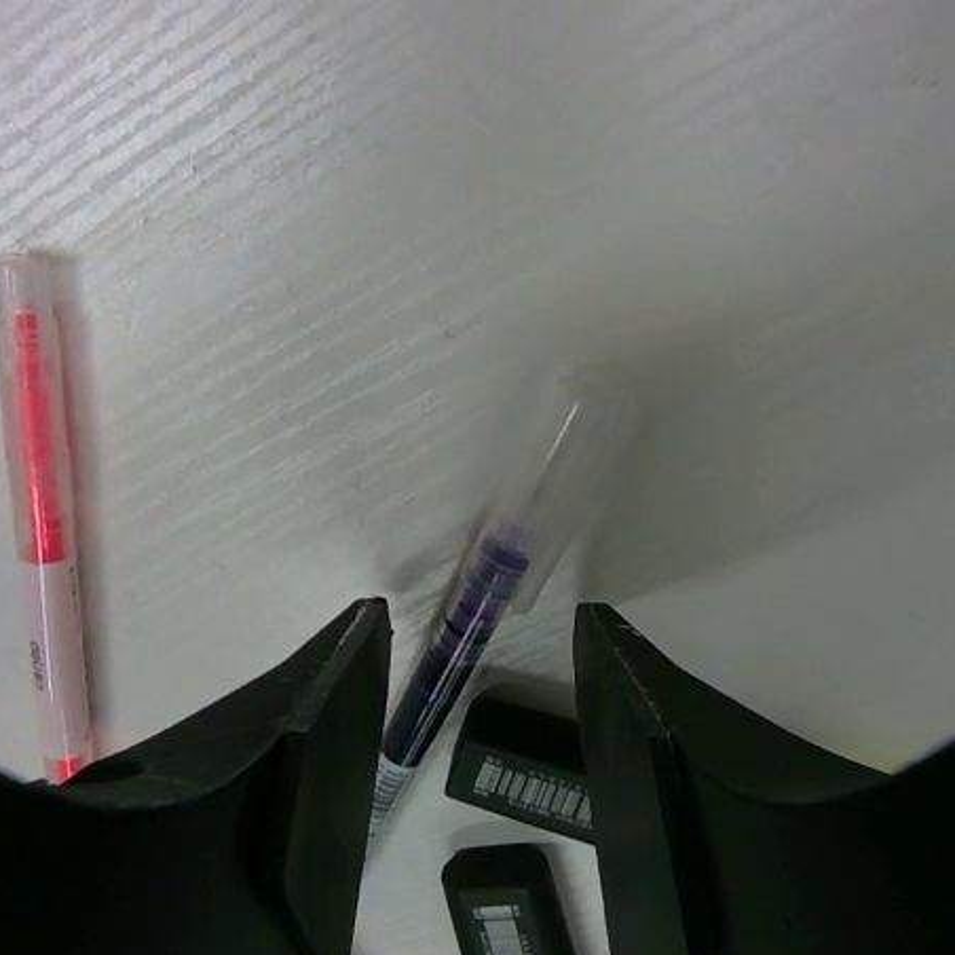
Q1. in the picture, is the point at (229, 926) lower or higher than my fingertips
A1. Lower.

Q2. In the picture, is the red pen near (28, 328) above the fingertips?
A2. Yes.

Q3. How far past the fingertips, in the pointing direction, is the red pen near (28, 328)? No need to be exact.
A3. Approximately 31 millimeters.

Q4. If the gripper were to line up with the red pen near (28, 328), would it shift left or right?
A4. Left.

